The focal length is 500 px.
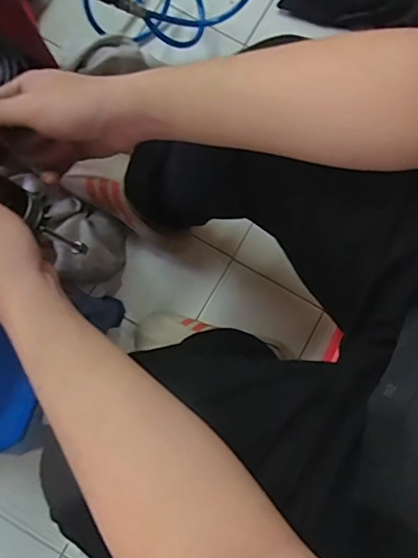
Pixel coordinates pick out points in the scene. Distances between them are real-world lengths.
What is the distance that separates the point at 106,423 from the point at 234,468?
0.10 m

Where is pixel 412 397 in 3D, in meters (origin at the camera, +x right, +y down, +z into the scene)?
(0.132, 0.076, 0.329)

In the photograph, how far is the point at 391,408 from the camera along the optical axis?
0.34 meters

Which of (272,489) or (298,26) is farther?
(298,26)

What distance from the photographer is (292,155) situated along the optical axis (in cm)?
39.4

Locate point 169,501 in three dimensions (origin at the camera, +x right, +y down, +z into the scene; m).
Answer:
(-0.025, 0.141, 0.330)

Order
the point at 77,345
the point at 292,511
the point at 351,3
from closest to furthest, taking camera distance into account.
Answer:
the point at 77,345 < the point at 292,511 < the point at 351,3

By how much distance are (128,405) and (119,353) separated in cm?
4.5

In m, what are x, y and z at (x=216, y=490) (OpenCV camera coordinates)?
(0.005, 0.139, 0.340)

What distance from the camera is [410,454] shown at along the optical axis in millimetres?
322

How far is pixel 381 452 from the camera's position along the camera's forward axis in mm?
346

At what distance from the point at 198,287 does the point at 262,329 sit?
14.6 centimetres

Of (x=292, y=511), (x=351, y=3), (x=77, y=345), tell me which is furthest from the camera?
(x=351, y=3)

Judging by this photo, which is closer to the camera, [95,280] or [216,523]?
[216,523]

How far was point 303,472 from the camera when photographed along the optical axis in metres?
0.43

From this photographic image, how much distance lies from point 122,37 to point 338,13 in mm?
472

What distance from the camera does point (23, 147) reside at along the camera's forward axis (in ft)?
1.41

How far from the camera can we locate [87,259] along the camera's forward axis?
0.88m

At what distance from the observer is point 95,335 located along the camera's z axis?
383mm

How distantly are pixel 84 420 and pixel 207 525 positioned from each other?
0.340 feet

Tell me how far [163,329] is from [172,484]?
1.840ft

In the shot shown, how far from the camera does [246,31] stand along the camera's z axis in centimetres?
104.4

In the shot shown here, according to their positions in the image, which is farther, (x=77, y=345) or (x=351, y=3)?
(x=351, y=3)
